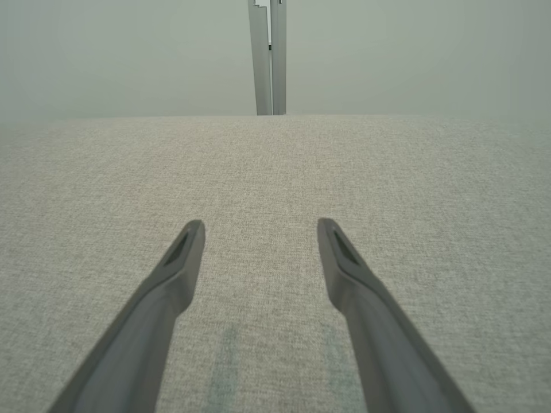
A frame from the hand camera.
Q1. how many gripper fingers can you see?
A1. two fingers

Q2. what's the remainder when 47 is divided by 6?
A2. 5

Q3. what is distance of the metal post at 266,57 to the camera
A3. 620 millimeters

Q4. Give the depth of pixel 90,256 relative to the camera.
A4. 173 millimeters

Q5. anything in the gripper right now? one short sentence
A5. The gripper is open and holding nothing.

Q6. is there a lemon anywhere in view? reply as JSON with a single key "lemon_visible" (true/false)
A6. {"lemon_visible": false}

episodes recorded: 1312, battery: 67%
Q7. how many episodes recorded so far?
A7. 1312 episodes

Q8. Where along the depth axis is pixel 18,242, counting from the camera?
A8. 183 millimeters

